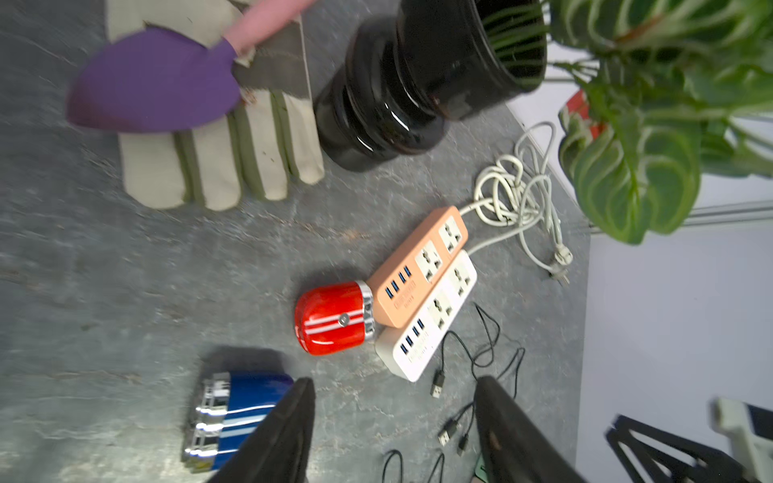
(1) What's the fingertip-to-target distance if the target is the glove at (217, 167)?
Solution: 193 millimeters
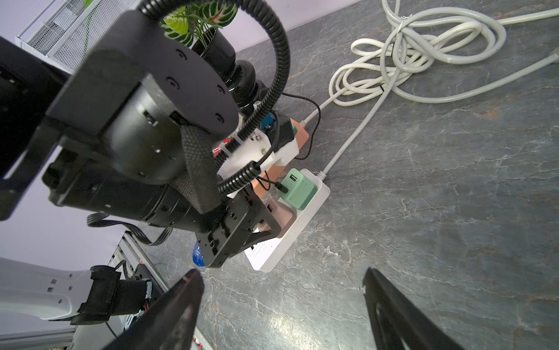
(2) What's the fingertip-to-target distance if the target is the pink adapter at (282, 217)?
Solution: 161 millimeters
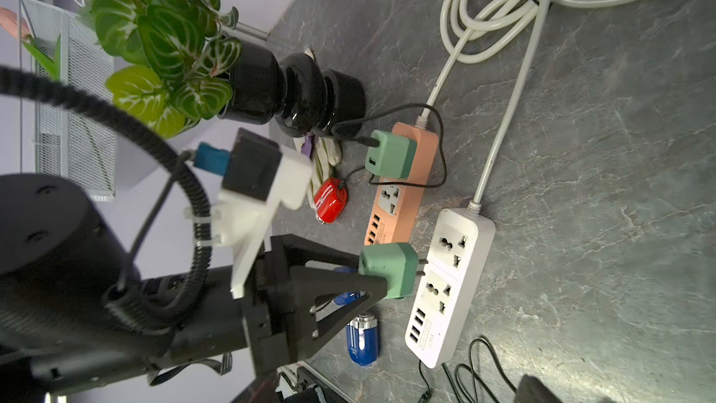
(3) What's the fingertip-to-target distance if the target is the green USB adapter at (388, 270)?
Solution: 140 millimeters
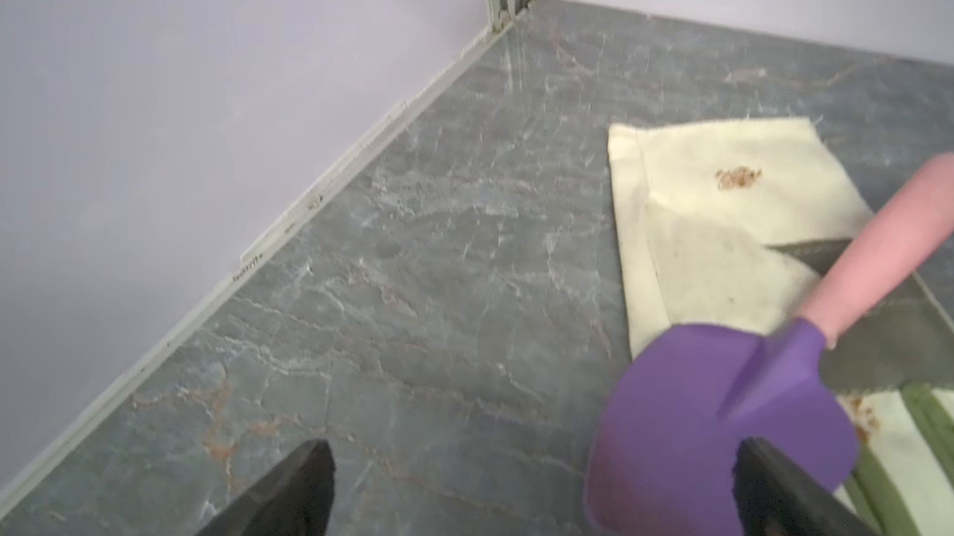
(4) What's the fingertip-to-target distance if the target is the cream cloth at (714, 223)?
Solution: 166 millimeters
